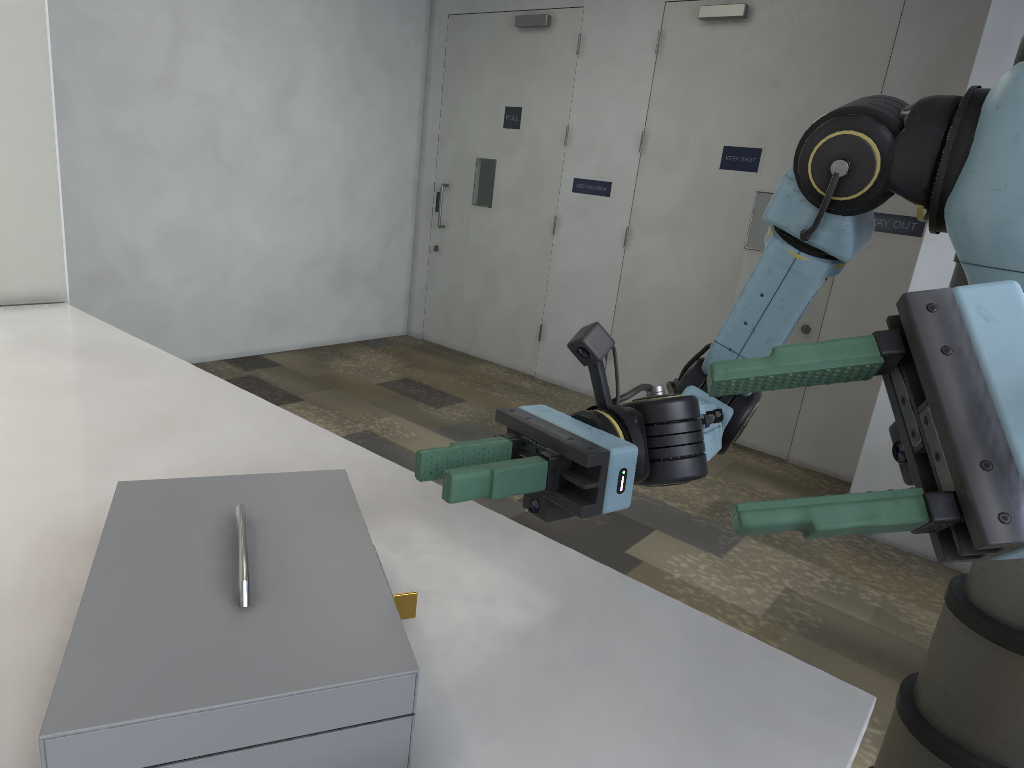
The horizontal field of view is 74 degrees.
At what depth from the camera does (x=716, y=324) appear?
142.72 inches

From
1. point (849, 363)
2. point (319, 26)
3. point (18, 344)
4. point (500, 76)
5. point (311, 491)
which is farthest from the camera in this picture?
point (500, 76)

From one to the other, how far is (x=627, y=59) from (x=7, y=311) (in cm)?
336.0

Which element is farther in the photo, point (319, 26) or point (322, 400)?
point (319, 26)

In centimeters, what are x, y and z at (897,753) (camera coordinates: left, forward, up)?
(-39.5, 69.2, -37.9)

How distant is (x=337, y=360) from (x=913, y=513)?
421.6cm

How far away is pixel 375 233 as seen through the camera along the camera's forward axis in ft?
15.303

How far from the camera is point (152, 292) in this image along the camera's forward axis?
11.830 ft

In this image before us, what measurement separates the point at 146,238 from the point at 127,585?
364.5 centimetres

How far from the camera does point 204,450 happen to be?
763 mm

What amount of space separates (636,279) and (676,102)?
953mm

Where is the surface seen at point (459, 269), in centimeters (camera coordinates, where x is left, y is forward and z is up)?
(36.7, 471.7, 80.0)

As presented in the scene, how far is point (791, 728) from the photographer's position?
459 mm

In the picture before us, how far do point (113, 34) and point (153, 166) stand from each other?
59.8 centimetres

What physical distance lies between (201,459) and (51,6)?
3.258 m

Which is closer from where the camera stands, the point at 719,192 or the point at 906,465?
the point at 906,465

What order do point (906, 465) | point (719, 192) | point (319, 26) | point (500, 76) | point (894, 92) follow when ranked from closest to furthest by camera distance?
point (906, 465) < point (894, 92) < point (719, 192) < point (319, 26) < point (500, 76)

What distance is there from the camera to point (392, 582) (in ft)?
1.853

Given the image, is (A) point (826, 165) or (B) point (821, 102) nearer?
(A) point (826, 165)

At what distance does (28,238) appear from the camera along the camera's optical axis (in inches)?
48.94

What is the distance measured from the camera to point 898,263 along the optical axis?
3.049m

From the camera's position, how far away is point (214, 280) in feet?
12.650

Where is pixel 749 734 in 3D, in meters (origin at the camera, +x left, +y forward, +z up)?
(-0.158, 0.449, -0.233)
